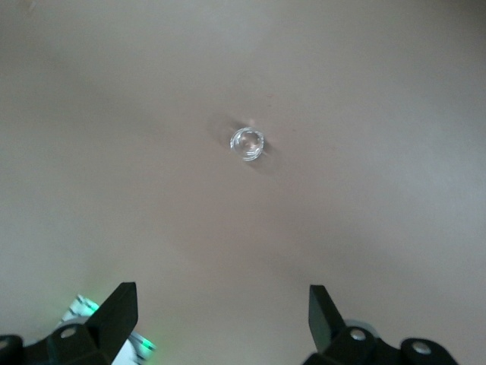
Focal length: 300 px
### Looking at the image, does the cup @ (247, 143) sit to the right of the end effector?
yes

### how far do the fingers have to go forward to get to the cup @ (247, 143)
Roughly 33.8 cm.

